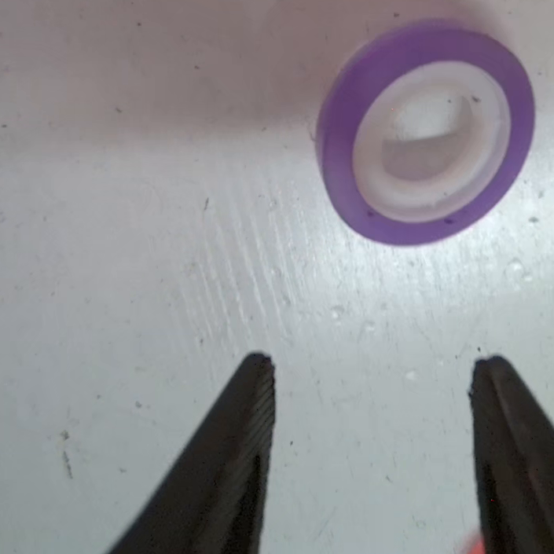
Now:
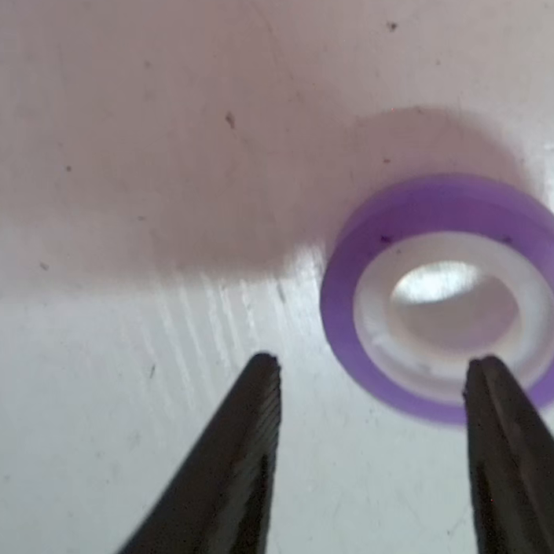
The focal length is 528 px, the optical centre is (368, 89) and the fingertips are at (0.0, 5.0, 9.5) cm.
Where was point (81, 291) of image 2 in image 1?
[148, 132]
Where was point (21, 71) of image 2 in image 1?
out of view
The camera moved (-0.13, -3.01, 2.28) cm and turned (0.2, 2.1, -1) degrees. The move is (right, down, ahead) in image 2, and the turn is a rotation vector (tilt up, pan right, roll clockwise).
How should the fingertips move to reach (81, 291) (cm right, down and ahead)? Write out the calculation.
In image 1: (148, 132)
Lens distortion: small
Without the rotation = (148, 132) rotated by (-0.2, -2.1, 1) degrees = (124, 130)
Disparity in y = 130 - 291 = -161 px
Pixels from centre = 130 - 89 = 41 px
Depth = (focal length * move down - pixels from centre * move ahead) / disparity = (528 * (-3.01) - 41 * 2.28) / (-161) = (-1589.28 - 93.48) / (-161) = -1682.76 / (-161) = 10.5 cm
Right of the camera ~ -5.8 cm
Down from the camera ~ 3.7 cm
Offset = (right, down, depth) - fingertips = (-5.8, 3.7, 10.5) - (0.0, 5.0, 9.5) = (-5.8, -1.3, 1.0) cm
Between the fingers? no
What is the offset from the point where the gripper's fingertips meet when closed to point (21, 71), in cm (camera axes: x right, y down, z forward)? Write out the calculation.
In image 1: out of view, so can't triangulate
Estimated depth ~ 9.9 cm
Right of the camera = (x - centre x) * depth / focal length = (21 - 368) * 9.9 / 528 = -6.5 cm
Down from the camera = (y - centre y) * depth / focal length = (71 - 89) * 9.9 / 528 = -0.3 cm
Offset = (right, down, depth) - fingertips = (-6.5, -0.3, 9.9) - (0.0, 5.0, 9.5) = (-6.5, -5.3, 0.4) cm
Between the fingers? no
